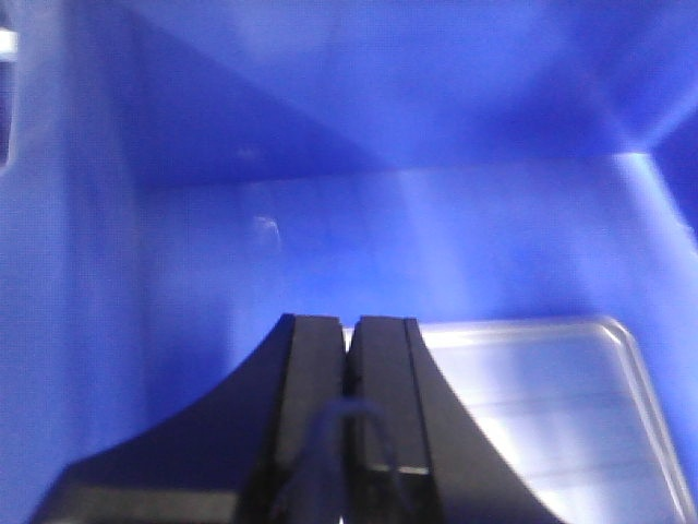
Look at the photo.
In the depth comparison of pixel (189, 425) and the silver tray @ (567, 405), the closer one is pixel (189, 425).
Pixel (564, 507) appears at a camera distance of 29.4 centimetres.
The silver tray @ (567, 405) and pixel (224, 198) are 25.3 centimetres apart.
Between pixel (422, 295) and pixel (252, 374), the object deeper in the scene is pixel (422, 295).
